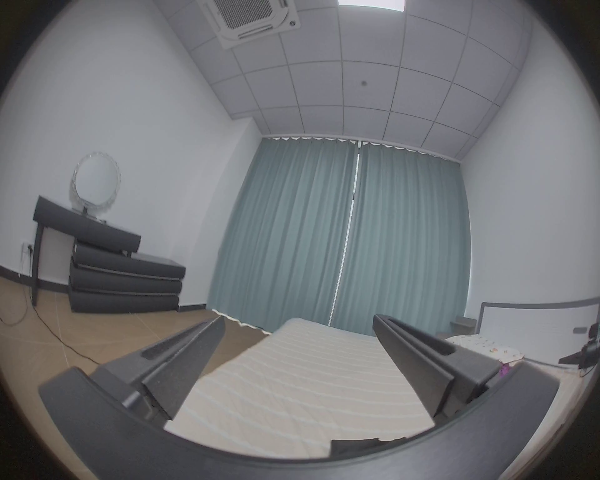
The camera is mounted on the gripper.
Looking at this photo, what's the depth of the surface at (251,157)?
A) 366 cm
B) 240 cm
B
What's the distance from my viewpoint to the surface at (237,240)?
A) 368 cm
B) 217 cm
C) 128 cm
B
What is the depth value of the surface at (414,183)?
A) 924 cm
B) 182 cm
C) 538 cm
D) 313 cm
B
